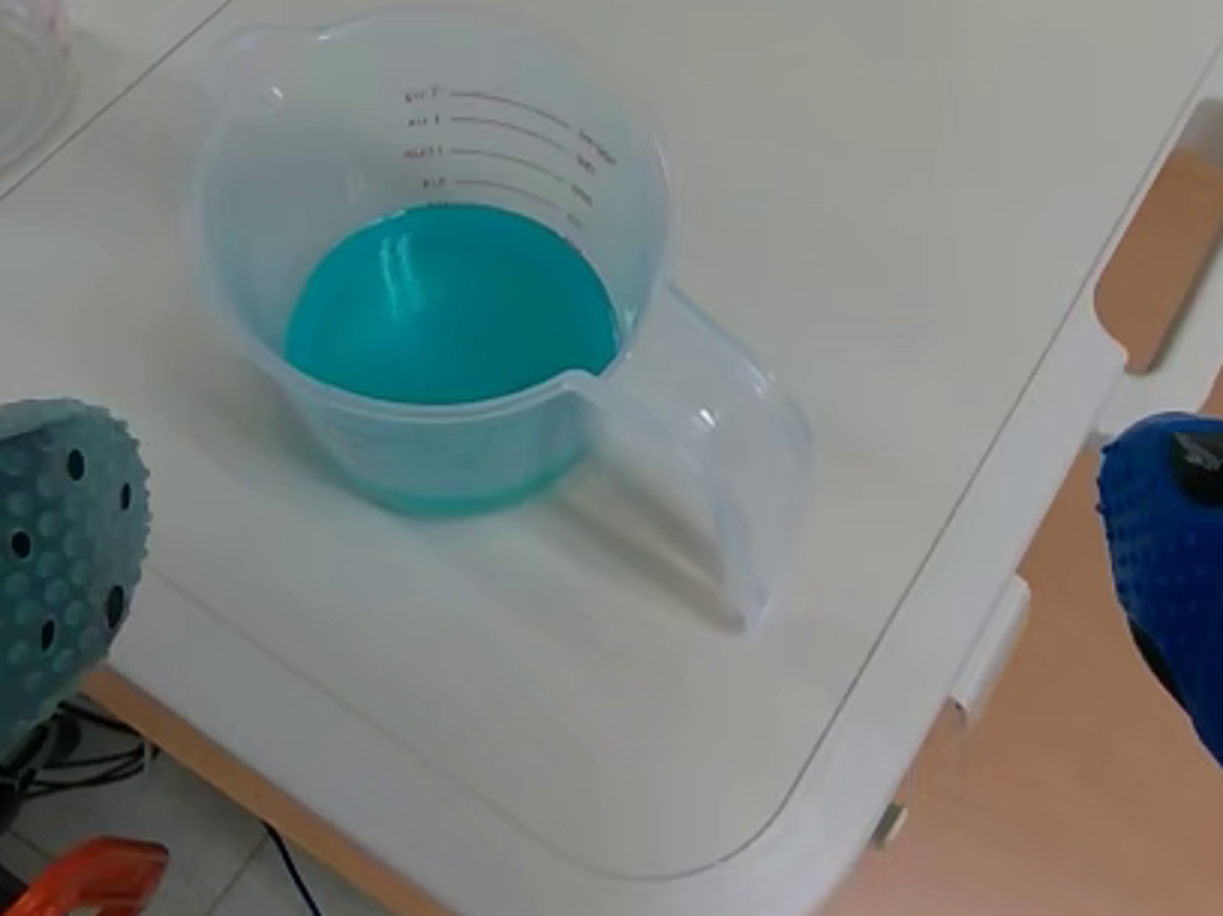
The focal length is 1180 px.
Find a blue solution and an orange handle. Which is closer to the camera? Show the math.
Blue solution: pixel (446, 304), depth ≈ 29.8 cm
Orange handle: pixel (109, 875), depth ≈ 47.3 cm
Depths: 29.8 < 47.3
Closer to the camera: blue solution
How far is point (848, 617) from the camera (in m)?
0.31
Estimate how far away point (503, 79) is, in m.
0.27
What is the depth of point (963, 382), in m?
0.34
